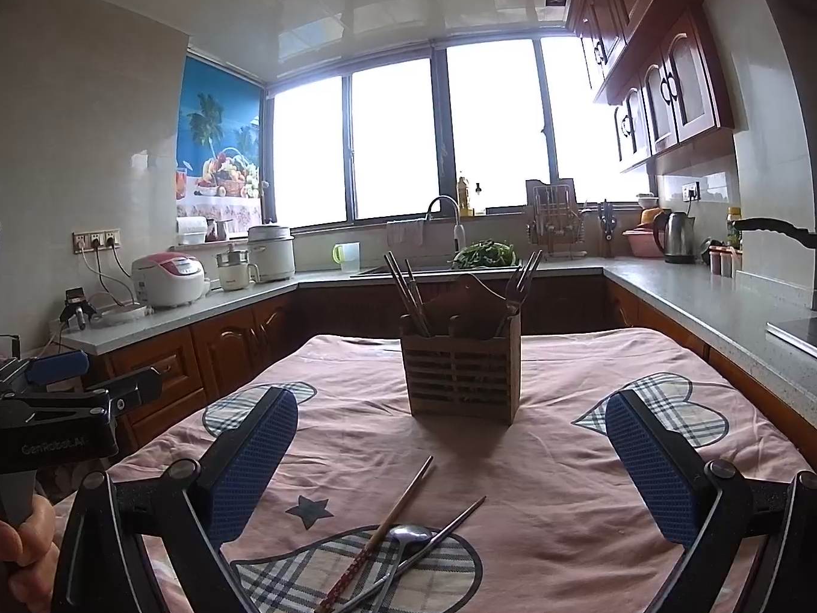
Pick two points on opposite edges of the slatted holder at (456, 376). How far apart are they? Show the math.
Physical size ~ 15.0 cm
Opposite edges: (404, 370), (519, 370)
Size in pixels = 519 - 404 = 115 px
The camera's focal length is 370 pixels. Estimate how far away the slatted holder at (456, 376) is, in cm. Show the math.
Depth = focal length * physical size / size in pixels = 370 * 15.0 / 115 = 48.3 cm
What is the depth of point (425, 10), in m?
1.736
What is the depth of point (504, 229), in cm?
205.1
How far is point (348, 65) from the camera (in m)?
2.250
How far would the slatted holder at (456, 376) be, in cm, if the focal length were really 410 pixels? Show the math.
Depth = focal length * physical size / size in pixels = 410 * 15.0 / 115 = 53.5 cm
